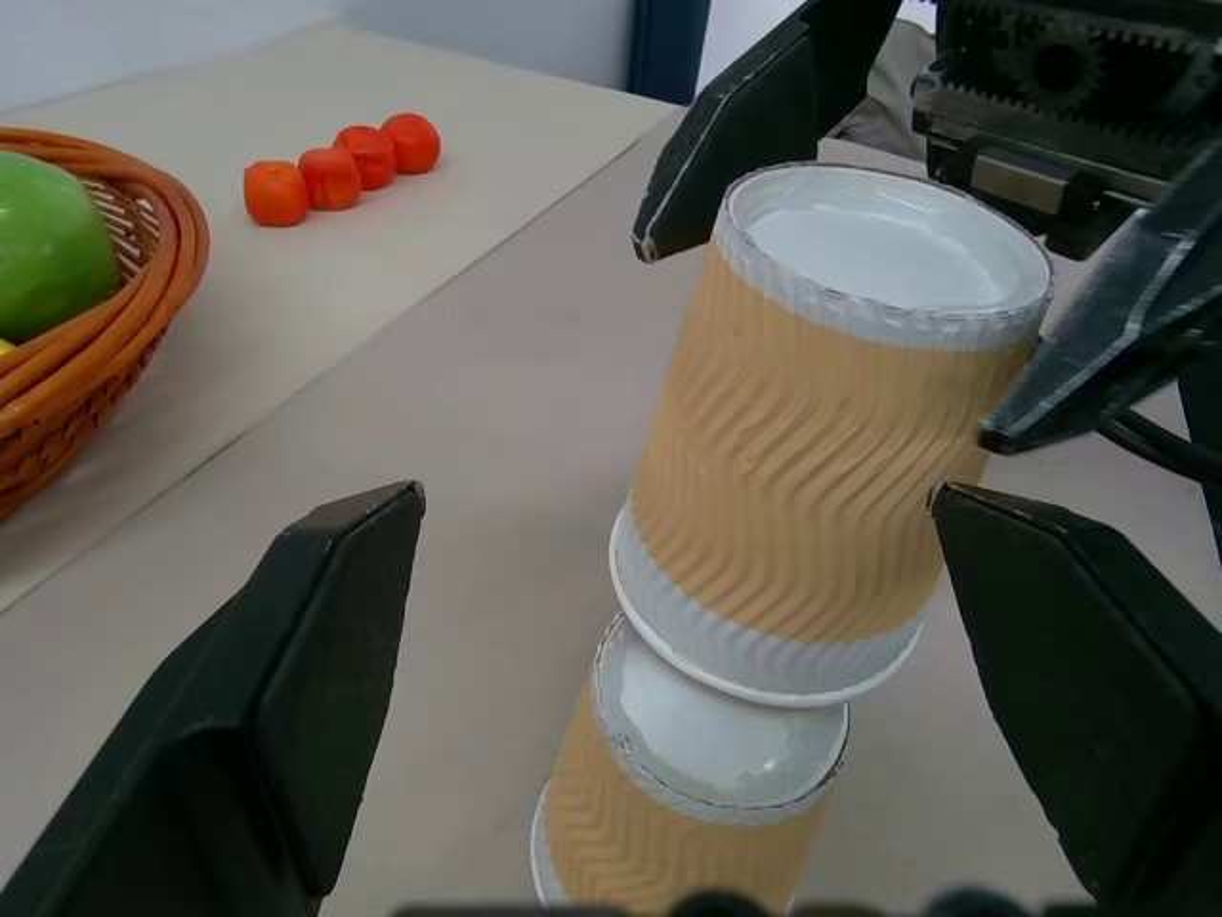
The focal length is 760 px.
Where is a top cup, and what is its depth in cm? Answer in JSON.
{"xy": [867, 306], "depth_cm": 10.4}
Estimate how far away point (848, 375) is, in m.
0.109
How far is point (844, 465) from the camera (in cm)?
11.5
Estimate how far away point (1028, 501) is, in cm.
8.8
